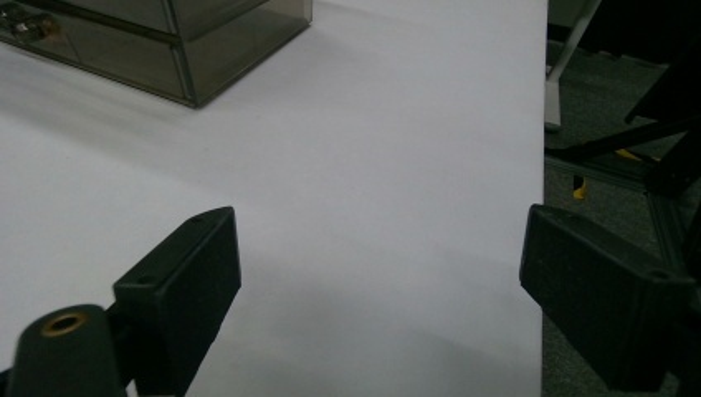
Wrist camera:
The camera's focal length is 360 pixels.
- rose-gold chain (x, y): Not in frame.
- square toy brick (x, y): Not found.
